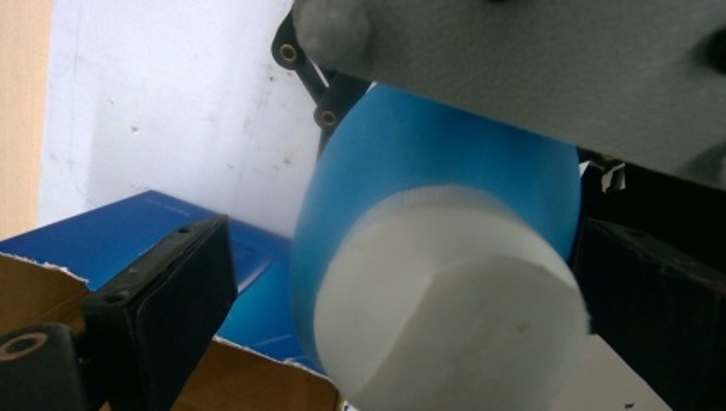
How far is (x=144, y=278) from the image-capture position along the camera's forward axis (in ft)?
0.258

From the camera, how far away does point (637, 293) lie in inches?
3.39

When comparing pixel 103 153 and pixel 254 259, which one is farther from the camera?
pixel 103 153

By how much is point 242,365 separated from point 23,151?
0.332 meters

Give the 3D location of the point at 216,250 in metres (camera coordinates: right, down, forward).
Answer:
(-0.041, 0.012, 0.103)

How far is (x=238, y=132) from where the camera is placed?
1.161ft

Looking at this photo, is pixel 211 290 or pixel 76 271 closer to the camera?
pixel 211 290

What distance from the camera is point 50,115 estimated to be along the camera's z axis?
0.368m

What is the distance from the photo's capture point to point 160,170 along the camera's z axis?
14.71 inches

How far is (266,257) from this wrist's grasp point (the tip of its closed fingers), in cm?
23.9

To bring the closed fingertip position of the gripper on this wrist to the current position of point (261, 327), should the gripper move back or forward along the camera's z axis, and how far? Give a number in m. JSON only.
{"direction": "forward", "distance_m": 0.133}

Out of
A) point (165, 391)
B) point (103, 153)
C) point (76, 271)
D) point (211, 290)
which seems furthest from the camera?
point (103, 153)

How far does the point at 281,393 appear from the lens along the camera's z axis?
32.2cm

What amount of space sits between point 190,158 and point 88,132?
0.356ft

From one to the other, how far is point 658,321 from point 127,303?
11.0 cm

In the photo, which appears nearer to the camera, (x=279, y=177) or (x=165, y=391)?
(x=165, y=391)

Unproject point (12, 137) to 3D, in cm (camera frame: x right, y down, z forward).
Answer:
(-37.9, -7.4, 39.9)

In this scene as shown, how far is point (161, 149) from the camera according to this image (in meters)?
0.367

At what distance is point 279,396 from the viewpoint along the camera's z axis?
319 millimetres

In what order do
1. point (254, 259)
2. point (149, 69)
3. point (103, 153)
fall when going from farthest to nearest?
point (103, 153) → point (149, 69) → point (254, 259)

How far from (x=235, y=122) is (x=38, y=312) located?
0.218 metres

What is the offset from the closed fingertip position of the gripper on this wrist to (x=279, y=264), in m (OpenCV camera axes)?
(-0.083, 0.044, 0.214)

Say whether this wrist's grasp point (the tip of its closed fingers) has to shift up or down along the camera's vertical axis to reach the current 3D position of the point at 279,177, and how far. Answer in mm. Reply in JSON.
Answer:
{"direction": "up", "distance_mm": 35}

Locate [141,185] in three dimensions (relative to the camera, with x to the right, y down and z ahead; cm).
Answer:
(-22.9, -2.1, 38.1)

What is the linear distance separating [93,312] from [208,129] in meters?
0.319

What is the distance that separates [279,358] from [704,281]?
20.8 centimetres

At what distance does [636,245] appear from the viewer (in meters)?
0.088
